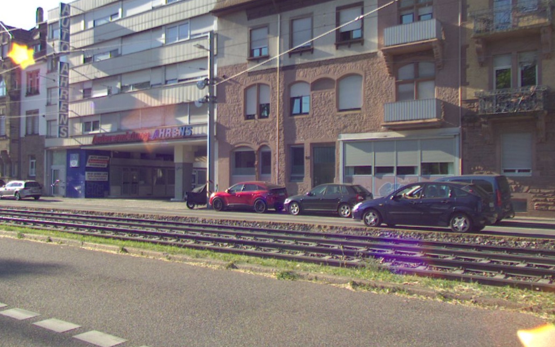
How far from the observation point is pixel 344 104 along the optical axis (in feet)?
95.2

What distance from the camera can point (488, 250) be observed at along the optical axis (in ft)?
42.1

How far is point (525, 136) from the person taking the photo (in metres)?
24.4

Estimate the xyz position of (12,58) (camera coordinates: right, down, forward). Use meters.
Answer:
(-24.46, -10.39, 46.92)

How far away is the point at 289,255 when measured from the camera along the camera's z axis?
11.6 metres

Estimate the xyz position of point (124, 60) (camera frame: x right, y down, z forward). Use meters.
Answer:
(-11.33, -8.16, 38.68)

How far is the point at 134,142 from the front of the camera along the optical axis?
3792 cm

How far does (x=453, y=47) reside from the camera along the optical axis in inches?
1018

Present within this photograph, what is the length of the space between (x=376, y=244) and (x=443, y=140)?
14.7m

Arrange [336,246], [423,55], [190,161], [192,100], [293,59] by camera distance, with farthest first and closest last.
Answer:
1. [190,161]
2. [192,100]
3. [293,59]
4. [423,55]
5. [336,246]

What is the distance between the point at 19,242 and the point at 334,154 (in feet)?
66.7

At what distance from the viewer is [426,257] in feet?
38.8

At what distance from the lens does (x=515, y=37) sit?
24268mm

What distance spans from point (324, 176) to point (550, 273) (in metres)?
20.4

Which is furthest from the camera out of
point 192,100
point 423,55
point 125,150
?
point 125,150

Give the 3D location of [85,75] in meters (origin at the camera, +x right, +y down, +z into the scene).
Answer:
(-15.36, -7.58, 41.35)

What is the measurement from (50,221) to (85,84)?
24485 mm

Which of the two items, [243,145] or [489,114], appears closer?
[489,114]

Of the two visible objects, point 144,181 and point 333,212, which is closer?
point 333,212

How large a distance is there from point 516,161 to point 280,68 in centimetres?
1307

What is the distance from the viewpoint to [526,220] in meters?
15.5

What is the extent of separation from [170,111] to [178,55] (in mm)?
3735

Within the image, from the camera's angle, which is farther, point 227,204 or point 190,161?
point 190,161
